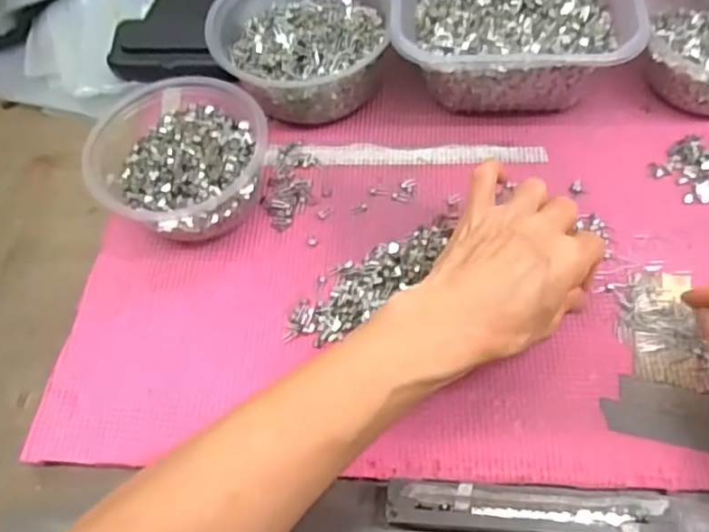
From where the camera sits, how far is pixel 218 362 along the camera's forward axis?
1.293 feet

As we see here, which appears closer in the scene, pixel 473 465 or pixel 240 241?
pixel 473 465

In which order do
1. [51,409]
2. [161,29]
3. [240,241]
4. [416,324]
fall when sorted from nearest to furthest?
[416,324] < [51,409] < [240,241] < [161,29]

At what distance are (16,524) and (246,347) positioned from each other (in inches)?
6.25

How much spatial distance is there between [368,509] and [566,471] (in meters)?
0.114

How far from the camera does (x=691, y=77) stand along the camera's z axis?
408 mm

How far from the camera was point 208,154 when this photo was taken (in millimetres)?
418

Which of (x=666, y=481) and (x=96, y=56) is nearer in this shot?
(x=666, y=481)

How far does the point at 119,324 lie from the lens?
41.7 centimetres

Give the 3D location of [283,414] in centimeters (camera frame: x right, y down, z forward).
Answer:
(-3.2, 6.7, 28.4)

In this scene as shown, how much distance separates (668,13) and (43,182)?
0.496 metres

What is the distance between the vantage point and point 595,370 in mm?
359

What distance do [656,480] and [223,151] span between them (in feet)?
1.097

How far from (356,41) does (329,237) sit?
145mm

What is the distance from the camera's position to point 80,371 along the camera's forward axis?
399mm

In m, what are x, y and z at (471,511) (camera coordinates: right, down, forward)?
(0.061, 0.128, 0.317)

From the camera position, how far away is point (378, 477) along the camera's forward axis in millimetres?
350

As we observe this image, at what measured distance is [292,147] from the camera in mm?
467

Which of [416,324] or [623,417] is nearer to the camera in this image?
[416,324]

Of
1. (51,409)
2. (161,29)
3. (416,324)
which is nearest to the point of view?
(416,324)

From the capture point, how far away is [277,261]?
42.6cm

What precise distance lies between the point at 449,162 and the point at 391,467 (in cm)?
22.1

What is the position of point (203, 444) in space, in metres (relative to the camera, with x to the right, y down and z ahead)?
(-0.066, 0.079, 0.281)
